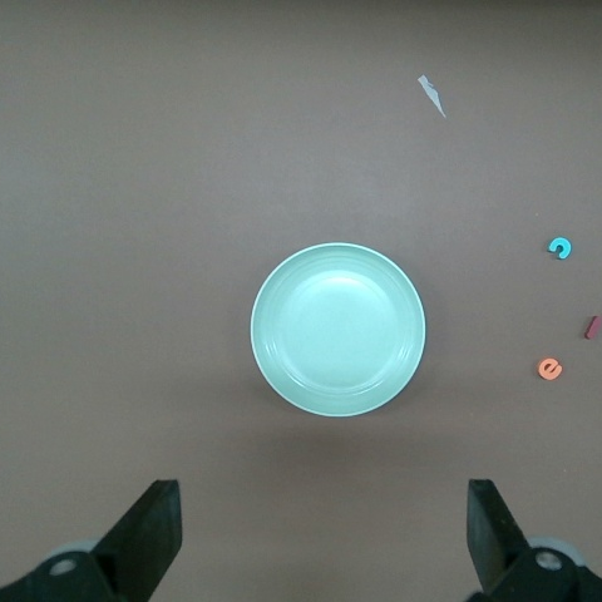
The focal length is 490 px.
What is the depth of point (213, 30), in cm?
54.7
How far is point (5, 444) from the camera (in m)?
0.580
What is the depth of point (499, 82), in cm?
55.4
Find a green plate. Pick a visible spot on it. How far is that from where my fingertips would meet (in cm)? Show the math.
Where the fingertips would meet: pixel (325, 490), depth ≈ 16.4 cm
Green plate: pixel (336, 312), depth ≈ 56.4 cm
Forward = object depth − fingertip depth = 56.4 − 16.4 = 40.0 cm
Right of the fingertips ≈ -1.2 cm
Down from the fingertips ≈ -5.5 cm
Straight-line distance = √(forward² + right² + down²) = √(40.0² + (-1.2)² + (-5.5)²) = 40.4 cm
